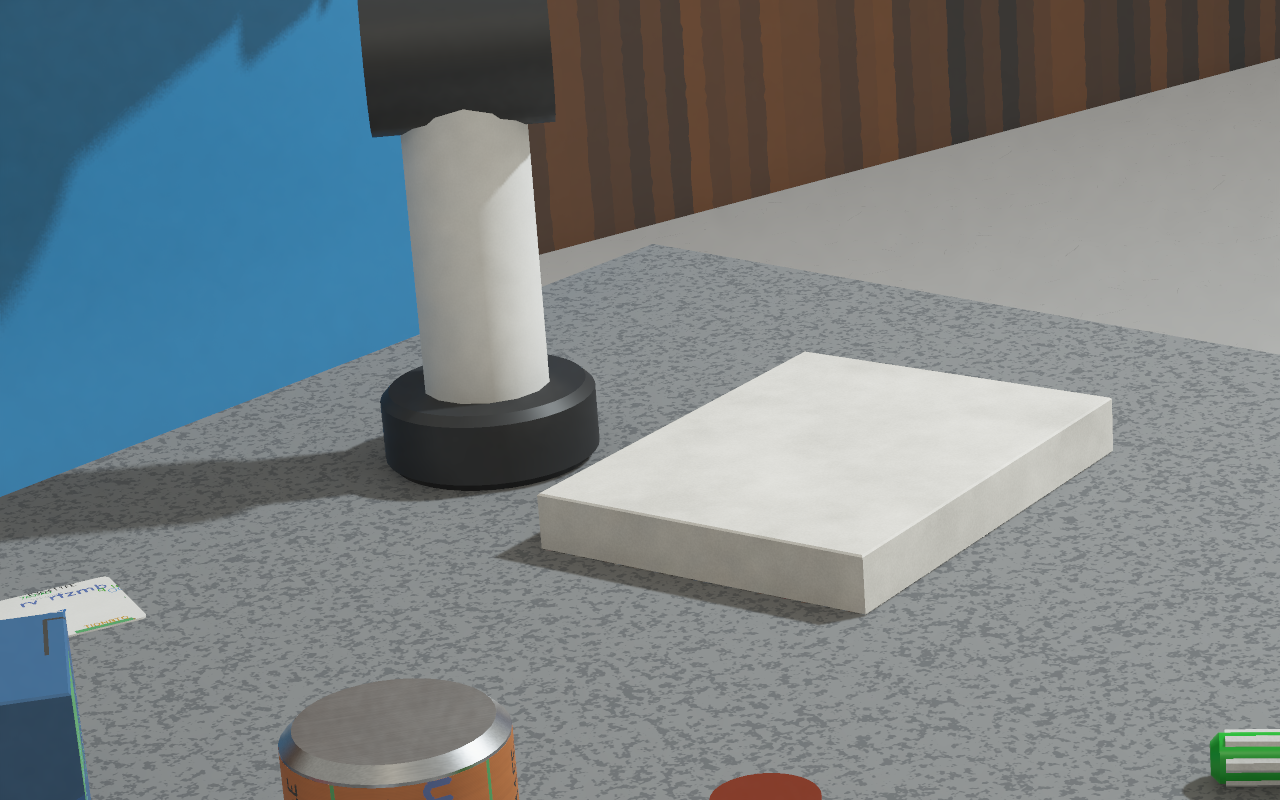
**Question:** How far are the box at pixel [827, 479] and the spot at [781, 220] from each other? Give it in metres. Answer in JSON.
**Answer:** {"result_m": 3.08}

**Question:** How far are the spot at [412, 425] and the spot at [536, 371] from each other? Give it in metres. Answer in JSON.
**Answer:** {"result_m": 0.06}

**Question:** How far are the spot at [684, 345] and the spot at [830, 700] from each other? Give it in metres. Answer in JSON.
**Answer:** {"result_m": 0.44}

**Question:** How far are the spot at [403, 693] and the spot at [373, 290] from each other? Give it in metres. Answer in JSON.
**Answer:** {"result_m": 0.87}

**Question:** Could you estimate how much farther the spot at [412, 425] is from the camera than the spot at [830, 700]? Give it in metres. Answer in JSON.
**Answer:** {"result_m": 0.24}

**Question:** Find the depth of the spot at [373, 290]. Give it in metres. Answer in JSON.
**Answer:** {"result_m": 1.79}

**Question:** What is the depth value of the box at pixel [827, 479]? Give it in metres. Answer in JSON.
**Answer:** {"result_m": 1.35}

